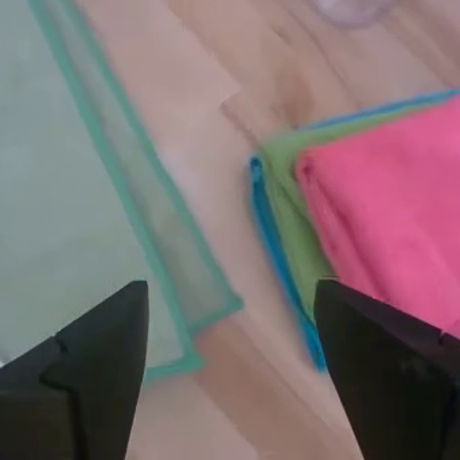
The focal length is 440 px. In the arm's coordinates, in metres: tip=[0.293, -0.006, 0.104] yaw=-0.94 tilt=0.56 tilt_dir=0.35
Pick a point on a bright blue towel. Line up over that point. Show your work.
Bright blue towel: at (281, 266)
Where the gripper would land: (172, 295)
Gap right in the picture ≈ 0.060 m
Gap up in the picture ≈ 0.016 m
Picture right, in the arm's axes = (cos(yaw), sin(yaw)) = (cos(-0.94), sin(-0.94)) = (0.590, -0.808)
Picture up, in the arm's axes = (-sin(yaw), cos(yaw)) = (0.808, 0.590)
Move = gap right * picture right + gap up * picture up = 0.060 * (0.590, -0.808) + 0.016 * (0.808, 0.590) = (0.048, -0.039) m
New position = tip + move = (0.293, -0.006) + (0.048, -0.039) = (0.341, -0.045) m
Distance to move = sqrt(0.048^2 + (-0.039)^2) = 0.062 m
Lined up before the move (within 0.02 m)? 0.062 >= 0.02, so no
